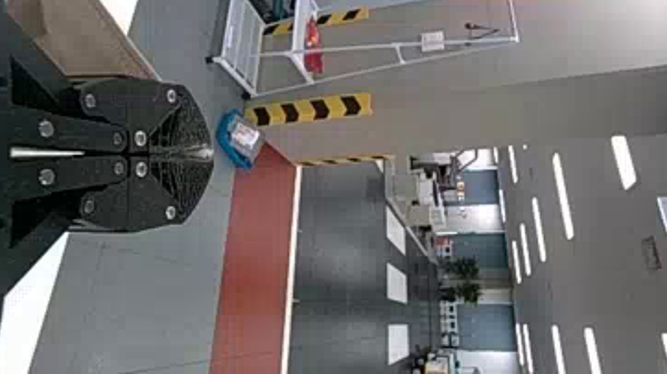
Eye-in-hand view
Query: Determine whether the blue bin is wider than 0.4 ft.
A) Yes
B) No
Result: A) Yes
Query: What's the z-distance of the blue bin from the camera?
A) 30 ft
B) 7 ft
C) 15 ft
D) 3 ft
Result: B) 7 ft
